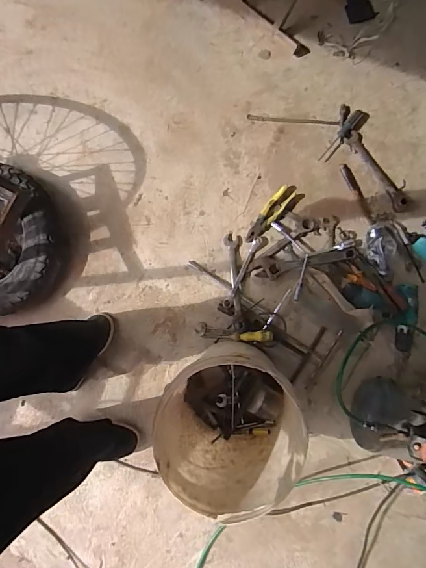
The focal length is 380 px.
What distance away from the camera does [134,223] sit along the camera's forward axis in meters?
1.102

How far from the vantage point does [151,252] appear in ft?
3.585

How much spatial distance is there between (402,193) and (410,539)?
98.4 cm

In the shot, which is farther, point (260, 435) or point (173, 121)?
point (173, 121)

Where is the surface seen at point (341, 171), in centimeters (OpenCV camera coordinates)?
(38.6, -33.7, 112.6)

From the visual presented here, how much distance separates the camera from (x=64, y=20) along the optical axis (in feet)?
3.929

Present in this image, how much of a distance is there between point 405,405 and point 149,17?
4.403 feet

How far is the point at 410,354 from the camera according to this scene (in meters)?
1.056

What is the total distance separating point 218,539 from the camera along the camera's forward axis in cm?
108.7

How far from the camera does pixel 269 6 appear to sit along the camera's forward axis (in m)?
1.167

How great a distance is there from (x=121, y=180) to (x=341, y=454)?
101.1cm

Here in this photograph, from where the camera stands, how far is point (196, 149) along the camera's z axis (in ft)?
3.697

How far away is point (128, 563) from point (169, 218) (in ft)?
3.382

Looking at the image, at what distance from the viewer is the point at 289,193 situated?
110.8 centimetres

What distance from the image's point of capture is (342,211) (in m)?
1.110

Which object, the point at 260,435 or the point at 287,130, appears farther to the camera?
the point at 287,130

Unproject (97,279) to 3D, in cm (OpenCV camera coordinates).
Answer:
(-34.1, -1.4, 111.3)

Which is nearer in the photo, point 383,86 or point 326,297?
point 326,297

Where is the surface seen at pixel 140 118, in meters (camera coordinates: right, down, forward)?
(-0.220, -0.502, 1.142)

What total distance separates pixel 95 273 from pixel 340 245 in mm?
717

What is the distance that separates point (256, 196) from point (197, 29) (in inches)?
21.96
